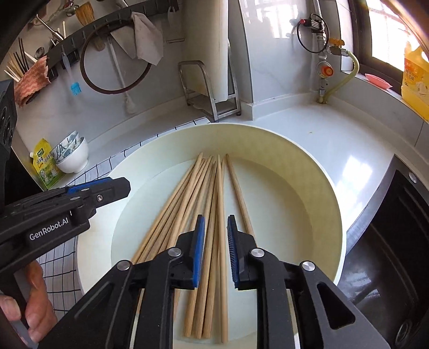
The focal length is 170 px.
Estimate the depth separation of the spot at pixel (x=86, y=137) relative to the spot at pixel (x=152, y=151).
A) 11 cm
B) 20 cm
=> B
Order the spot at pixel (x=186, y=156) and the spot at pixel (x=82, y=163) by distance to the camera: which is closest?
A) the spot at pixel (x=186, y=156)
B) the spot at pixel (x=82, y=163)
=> A
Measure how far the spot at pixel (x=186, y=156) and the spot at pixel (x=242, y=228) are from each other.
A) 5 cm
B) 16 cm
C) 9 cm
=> B
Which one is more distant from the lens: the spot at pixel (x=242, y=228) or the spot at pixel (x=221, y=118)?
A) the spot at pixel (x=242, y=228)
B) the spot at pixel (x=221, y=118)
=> B
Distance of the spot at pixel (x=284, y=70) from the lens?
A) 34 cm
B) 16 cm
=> A
